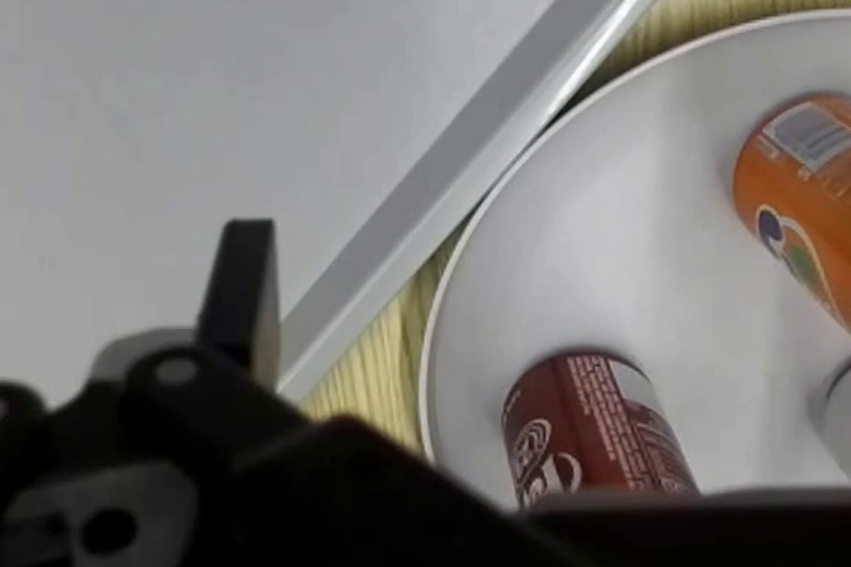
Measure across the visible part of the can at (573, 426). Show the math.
True size ≈ 5.4 cm
Endpoints: (505, 433), (665, 419)
Size in the image = √((665 − 505)² + (433 − 419)²) = 161 px
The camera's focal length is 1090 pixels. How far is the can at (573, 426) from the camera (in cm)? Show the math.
Depth = focal length × true size ÷ size in the image = 1090 × 5.4 ÷ 161 = 36.6 cm
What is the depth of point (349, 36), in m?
0.35
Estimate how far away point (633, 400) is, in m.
0.36
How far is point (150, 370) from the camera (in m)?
0.11
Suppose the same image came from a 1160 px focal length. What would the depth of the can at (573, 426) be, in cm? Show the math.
Depth = focal length × true size ÷ size in the image = 1160 × 5.4 ÷ 161 = 38.9 cm
